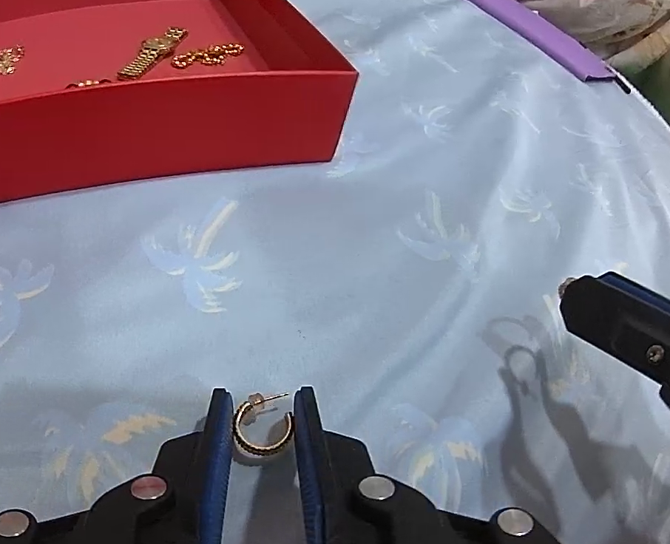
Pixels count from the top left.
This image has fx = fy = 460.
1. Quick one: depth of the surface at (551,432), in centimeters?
About 15.1 centimeters.
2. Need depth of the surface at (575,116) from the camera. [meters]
About 0.377 meters.
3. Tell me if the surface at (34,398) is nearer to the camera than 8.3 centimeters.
No.
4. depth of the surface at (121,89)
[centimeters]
About 14.1 centimeters.
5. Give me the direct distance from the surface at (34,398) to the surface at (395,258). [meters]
About 0.143 meters.
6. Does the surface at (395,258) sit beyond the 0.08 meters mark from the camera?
Yes.
